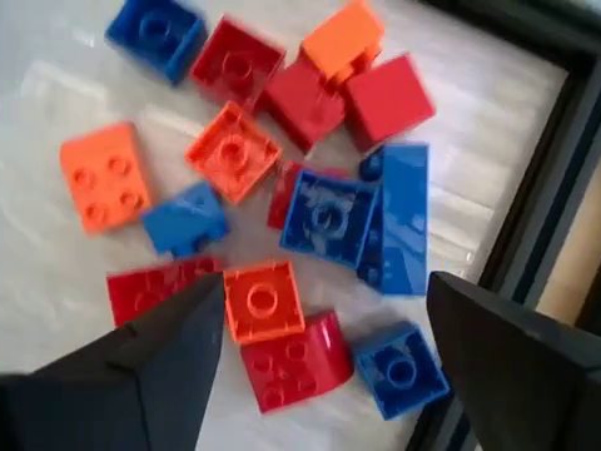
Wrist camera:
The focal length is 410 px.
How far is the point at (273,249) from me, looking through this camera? 8 in
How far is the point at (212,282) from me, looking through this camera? 4 in
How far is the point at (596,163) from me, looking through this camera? 8 in
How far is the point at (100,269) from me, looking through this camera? 8 in
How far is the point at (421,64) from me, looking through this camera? 8 in
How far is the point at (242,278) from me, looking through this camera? 7 in
